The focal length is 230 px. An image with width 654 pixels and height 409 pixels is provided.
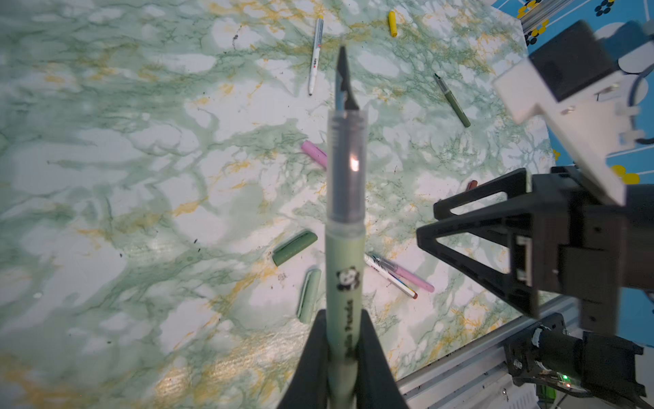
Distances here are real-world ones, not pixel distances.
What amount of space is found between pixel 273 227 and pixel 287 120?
0.135 meters

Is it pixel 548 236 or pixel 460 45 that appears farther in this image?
pixel 460 45

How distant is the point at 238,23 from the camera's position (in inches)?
11.99

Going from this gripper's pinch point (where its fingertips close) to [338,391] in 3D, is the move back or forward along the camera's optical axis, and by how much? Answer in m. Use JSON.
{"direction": "back", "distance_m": 0.021}

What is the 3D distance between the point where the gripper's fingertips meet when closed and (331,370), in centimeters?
2.2

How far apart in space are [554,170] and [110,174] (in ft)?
1.284

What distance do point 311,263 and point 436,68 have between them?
431mm

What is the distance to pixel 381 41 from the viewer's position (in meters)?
0.412

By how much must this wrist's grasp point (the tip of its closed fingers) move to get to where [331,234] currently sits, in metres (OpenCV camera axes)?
(-0.002, -0.039, -0.031)

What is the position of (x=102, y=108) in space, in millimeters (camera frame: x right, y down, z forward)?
(-240, -75, 229)

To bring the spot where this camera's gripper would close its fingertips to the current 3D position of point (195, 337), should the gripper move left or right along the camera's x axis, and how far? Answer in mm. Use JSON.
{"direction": "left", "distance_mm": 145}

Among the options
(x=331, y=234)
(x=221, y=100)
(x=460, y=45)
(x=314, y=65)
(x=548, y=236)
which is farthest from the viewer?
(x=460, y=45)

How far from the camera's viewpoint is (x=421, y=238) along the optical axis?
178 mm

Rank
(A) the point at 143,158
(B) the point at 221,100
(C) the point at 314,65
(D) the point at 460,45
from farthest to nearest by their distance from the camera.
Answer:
(D) the point at 460,45, (C) the point at 314,65, (B) the point at 221,100, (A) the point at 143,158

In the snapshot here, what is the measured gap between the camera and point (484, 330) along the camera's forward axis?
39.7 centimetres

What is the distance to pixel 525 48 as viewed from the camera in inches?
26.07

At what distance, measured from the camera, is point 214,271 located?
0.804 ft

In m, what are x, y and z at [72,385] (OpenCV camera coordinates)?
(-0.222, 0.151, 0.190)

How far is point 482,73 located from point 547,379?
0.576 meters

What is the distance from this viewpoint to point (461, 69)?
0.504 meters

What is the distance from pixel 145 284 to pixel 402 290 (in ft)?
1.000

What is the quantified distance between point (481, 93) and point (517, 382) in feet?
1.743

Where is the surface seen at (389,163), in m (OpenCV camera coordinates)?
(0.078, -0.039, 0.372)

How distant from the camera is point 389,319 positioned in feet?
1.062

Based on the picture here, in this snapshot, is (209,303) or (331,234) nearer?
(331,234)

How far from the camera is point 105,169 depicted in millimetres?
222

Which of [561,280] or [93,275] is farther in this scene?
[93,275]
